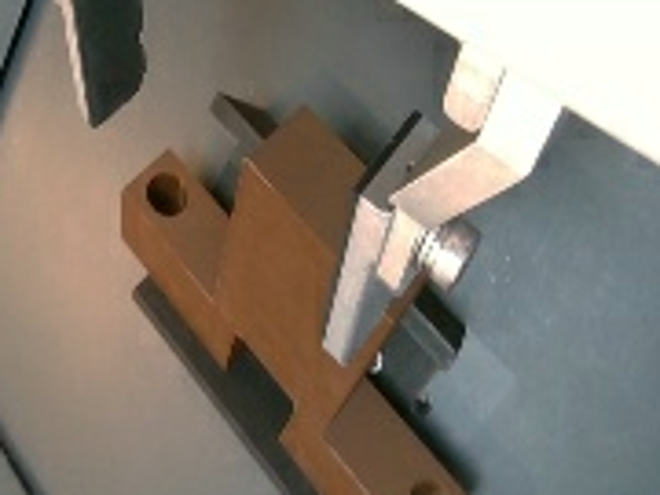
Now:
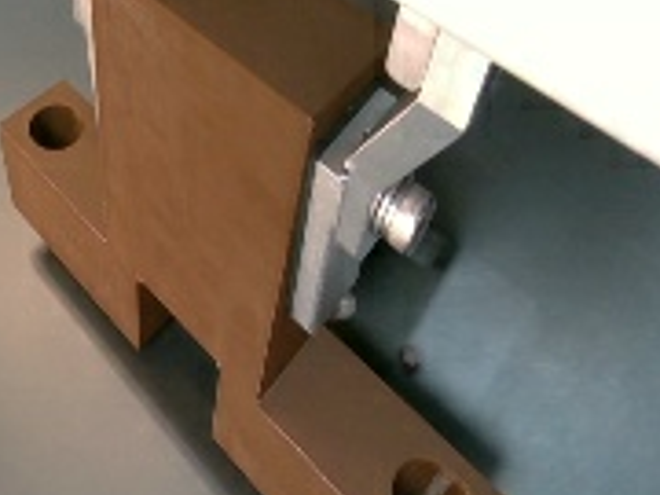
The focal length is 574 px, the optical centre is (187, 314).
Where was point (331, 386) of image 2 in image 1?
[371, 434]
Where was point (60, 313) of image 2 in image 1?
[138, 320]
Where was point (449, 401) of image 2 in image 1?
[449, 437]
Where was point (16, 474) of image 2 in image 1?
[93, 441]
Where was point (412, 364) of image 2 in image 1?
[424, 407]
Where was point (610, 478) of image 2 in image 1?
out of view
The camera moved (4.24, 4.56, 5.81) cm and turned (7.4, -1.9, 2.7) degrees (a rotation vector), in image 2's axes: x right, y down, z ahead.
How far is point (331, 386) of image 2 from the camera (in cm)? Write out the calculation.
Match in image 1: (371, 434)
Lens distortion: small, but non-square pixels can throw off triangulation
Depth by eye ≈ 15.8 cm
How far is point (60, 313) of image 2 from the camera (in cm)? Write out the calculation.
Match in image 1: (138, 320)
Lens distortion: small
With the camera's turn undone = (138, 320) rotated by (-7.4, 1.9, -2.7) degrees = (159, 396)
Parallax in x = 159 − 60 = 99 px
Pixels from centre = 159 − 187 = -28 px
Depth = (focal length × move right − pixels from centre × move ahead) / parallax = (574 × 4.24 − (-28) × 5.81) / 99 = (2433.76 − (-162.68)) / 99 = 2596.44 / 99 = 26.2 cm
